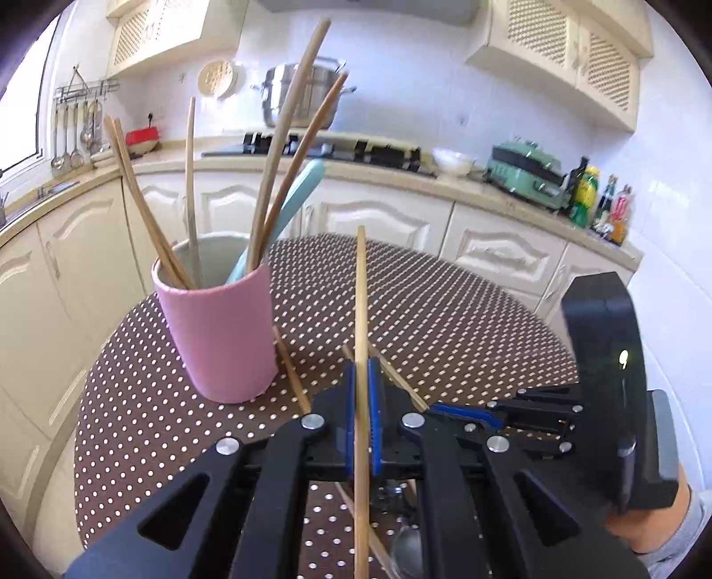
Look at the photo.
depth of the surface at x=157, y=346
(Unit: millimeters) 212 mm
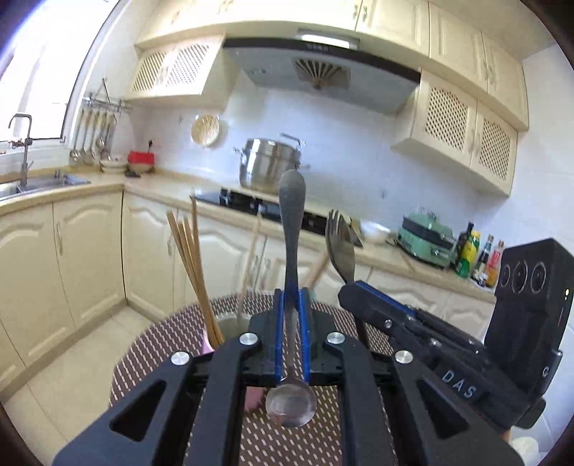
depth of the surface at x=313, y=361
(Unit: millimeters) 70 mm
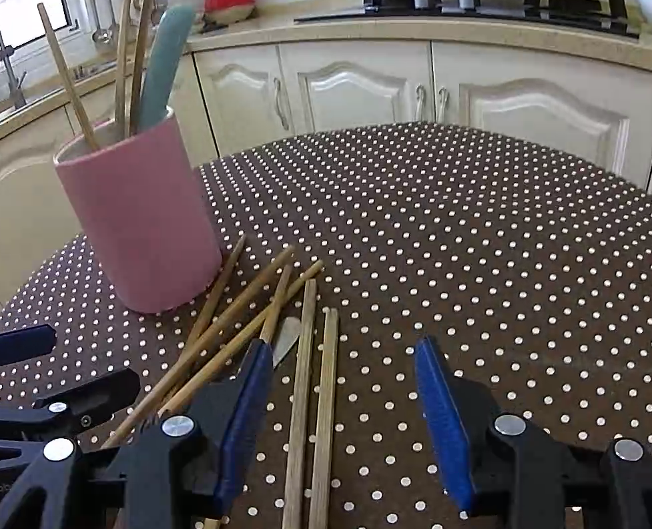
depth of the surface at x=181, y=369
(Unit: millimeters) 190 mm
